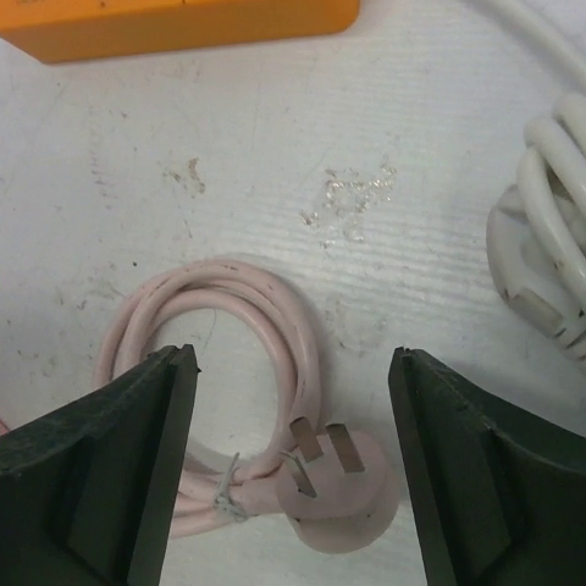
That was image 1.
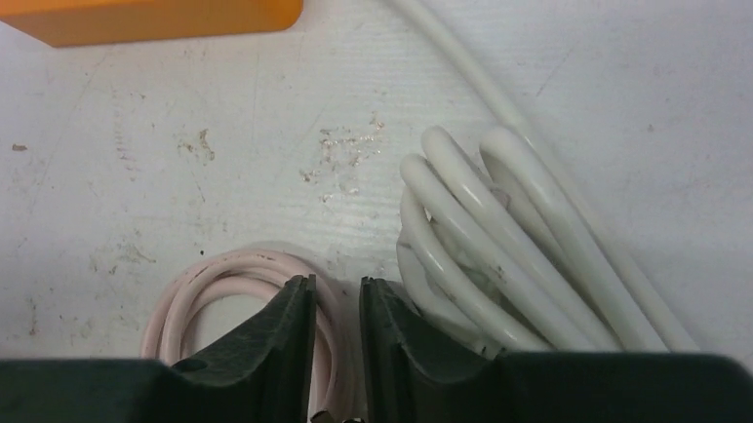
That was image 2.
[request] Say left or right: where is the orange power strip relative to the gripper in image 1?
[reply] left
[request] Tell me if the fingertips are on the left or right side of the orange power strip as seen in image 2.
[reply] right
